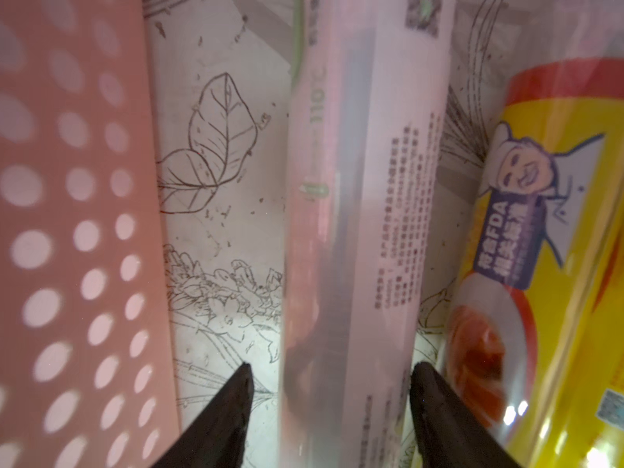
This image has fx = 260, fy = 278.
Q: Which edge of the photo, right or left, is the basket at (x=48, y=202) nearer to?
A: left
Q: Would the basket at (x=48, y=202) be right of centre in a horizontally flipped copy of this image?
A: yes
